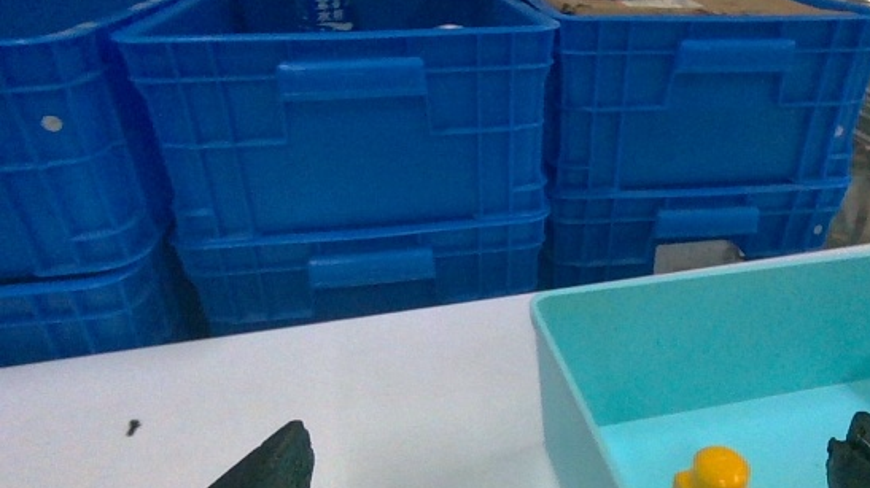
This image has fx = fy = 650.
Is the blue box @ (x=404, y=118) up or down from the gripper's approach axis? down
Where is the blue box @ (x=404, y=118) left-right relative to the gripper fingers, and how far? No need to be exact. left 99 millimeters
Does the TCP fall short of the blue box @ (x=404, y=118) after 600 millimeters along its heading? no
